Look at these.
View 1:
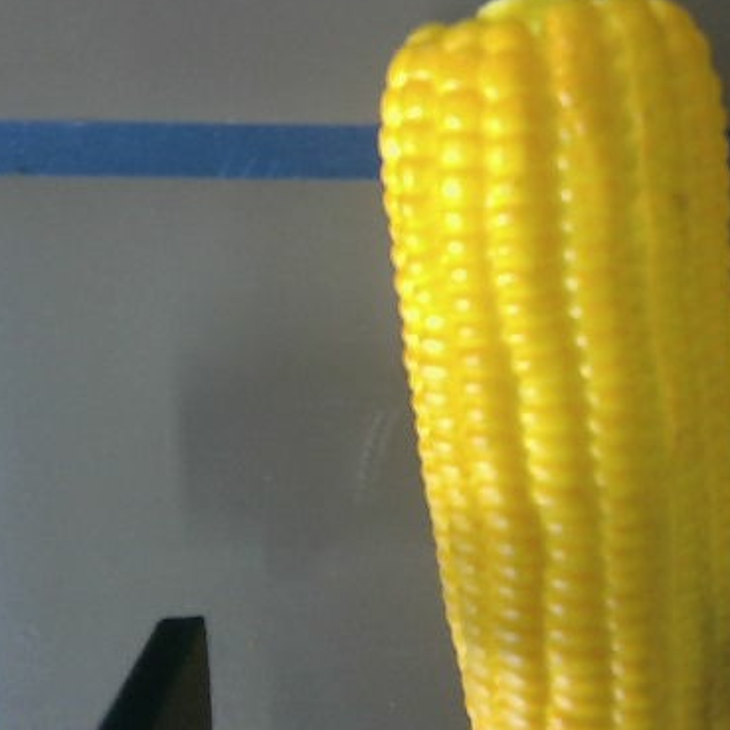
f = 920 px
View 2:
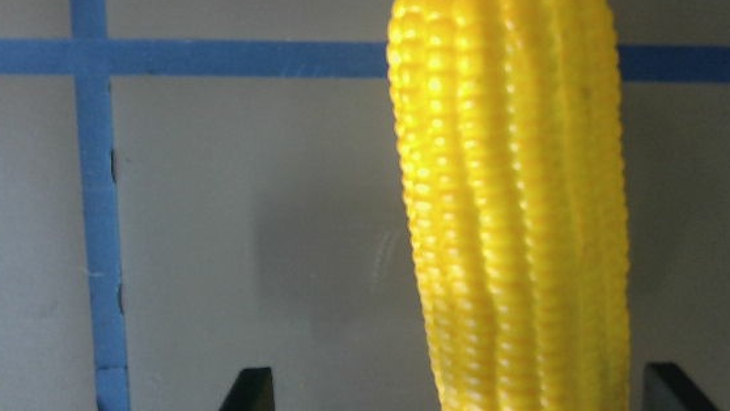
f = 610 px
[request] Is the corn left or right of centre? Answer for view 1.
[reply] right
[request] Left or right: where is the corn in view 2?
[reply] right
